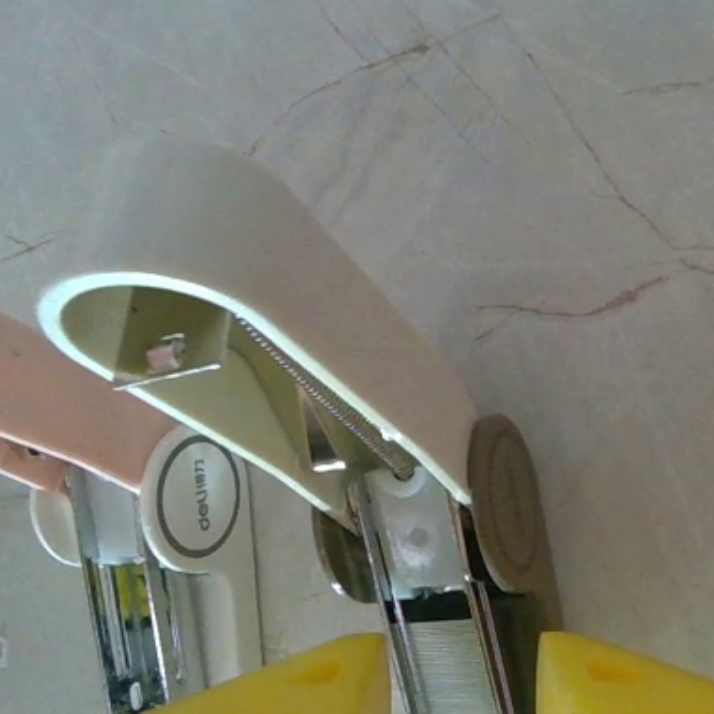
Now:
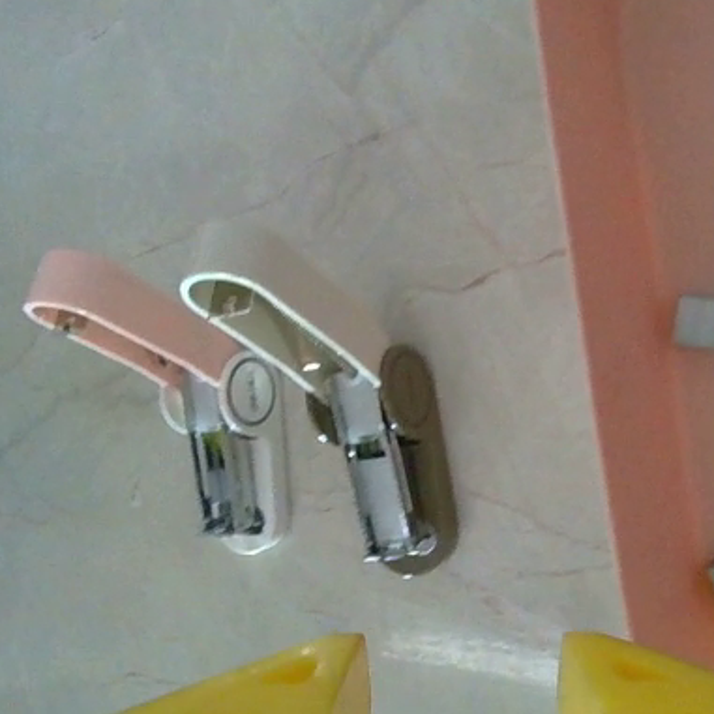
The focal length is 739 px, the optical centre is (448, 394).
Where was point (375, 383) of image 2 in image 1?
[454, 490]
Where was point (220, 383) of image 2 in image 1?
[141, 487]
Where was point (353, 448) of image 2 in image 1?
[400, 607]
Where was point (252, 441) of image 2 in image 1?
[199, 580]
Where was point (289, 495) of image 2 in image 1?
[265, 662]
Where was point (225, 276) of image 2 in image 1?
[153, 279]
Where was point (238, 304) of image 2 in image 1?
[183, 349]
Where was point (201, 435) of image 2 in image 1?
[108, 570]
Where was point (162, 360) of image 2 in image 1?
[29, 451]
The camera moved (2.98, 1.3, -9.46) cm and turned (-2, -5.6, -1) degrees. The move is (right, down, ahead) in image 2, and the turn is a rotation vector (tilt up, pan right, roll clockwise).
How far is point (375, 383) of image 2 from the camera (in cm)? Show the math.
Same point in image 1: (454, 490)
Lens distortion: small
With the camera's turn undone = (454, 490) rotated by (2, 5.6, 1) degrees = (525, 465)
Shift in x = 525 - 375 = 150 px
Pixels from centre = 525 - 448 = 77 px
Depth = (focal length · move right - pixels from centre · move ahead) / shift = (739 · 2.98 - 77 · (-9.46)) / 150 = (2202.22 - (-728.42)) / 150 = 2930.64 / 150 = 19.5 cm
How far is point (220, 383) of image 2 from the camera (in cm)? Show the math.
Same point in image 1: (141, 487)
Lens distortion: small
With the camera's turn undone = (141, 487) rotated by (2, 5.6, 1) degrees = (222, 454)
Shift in y = 454 - 383 = 71 px
Pixels from centre = 454 - 394 = 60 px
Depth = (focal length · move down - pixels from centre · move ahead) / shift = (739 · 1.3 - 60 · (-9.46)) / 71 = (960.7 - (-567.6)) / 71 = 1528.3 / 71 = 21.5 cm
